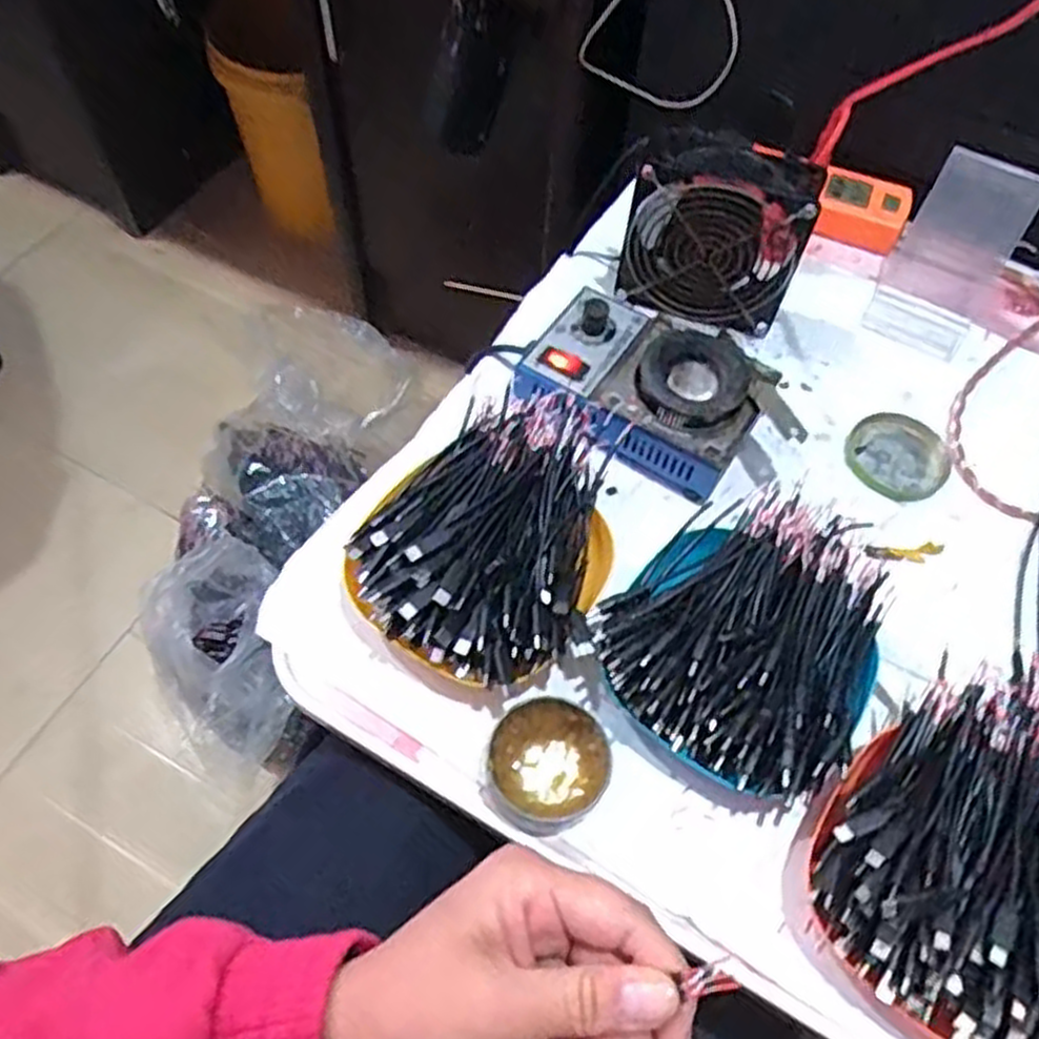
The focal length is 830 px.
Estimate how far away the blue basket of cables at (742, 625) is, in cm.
47.0
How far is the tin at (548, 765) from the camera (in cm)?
44.0
